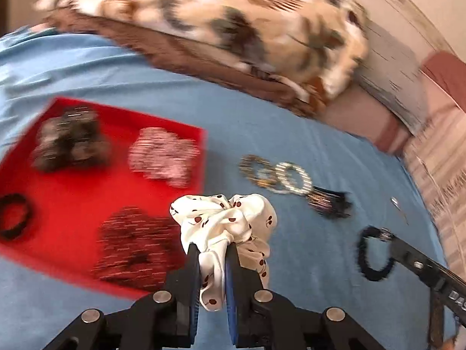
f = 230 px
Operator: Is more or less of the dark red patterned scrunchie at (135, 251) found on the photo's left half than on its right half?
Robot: more
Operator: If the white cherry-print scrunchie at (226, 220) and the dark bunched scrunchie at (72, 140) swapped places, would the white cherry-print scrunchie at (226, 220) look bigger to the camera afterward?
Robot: no
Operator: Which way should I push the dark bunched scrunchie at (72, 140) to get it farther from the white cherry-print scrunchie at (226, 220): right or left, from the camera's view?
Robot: left
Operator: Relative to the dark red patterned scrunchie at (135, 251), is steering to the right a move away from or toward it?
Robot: away from
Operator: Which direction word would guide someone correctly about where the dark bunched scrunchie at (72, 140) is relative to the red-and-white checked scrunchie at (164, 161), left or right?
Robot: left
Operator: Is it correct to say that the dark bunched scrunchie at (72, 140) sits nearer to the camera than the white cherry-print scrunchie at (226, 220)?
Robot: no
